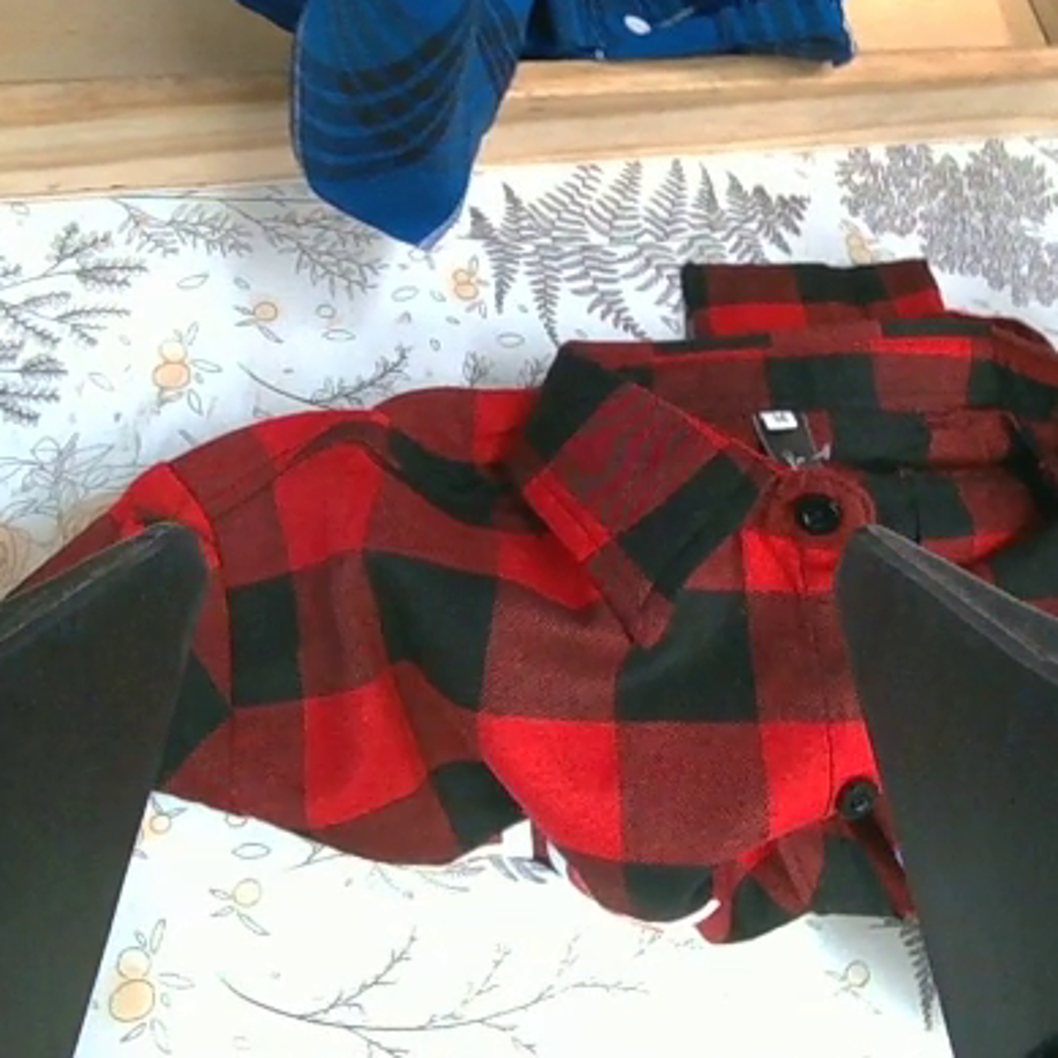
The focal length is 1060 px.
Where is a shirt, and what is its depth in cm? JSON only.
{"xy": [545, 602], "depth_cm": 28.1}
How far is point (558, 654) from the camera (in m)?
0.277
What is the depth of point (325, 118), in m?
0.270
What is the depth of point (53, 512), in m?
0.356
